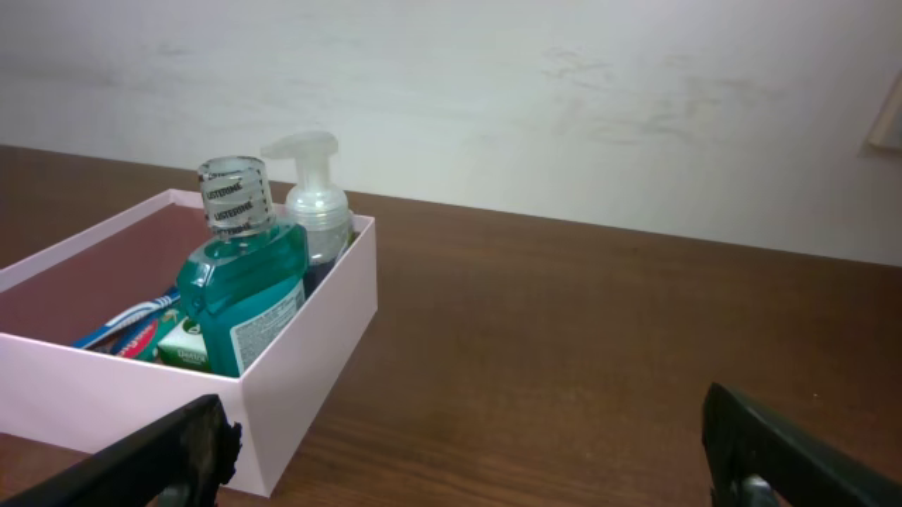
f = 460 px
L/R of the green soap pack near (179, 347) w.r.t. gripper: left
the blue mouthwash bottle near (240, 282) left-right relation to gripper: left
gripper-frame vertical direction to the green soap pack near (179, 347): down
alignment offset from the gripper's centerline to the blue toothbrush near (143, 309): 10 inches left, 5 inches down
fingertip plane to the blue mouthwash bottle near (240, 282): 5 inches
